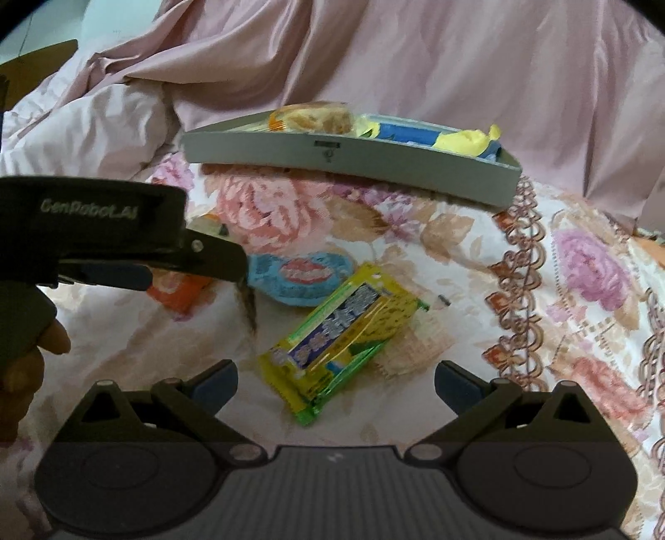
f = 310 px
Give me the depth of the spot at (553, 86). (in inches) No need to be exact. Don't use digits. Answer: Fourteen inches.
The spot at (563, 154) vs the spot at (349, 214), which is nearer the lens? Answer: The spot at (349, 214).
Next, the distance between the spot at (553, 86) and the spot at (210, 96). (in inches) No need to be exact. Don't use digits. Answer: Twenty-four inches.
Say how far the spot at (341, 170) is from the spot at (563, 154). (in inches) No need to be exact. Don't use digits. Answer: Twenty inches.
